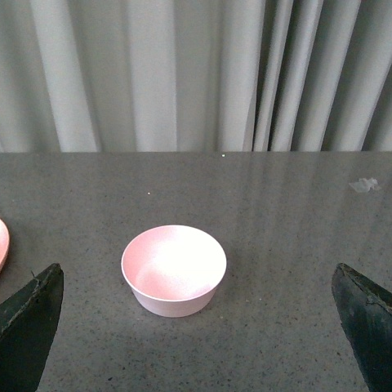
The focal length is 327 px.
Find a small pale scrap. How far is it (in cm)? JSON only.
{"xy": [364, 185], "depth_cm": 60.7}
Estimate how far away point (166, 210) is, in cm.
53.9
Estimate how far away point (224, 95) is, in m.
0.662
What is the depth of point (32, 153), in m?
0.725
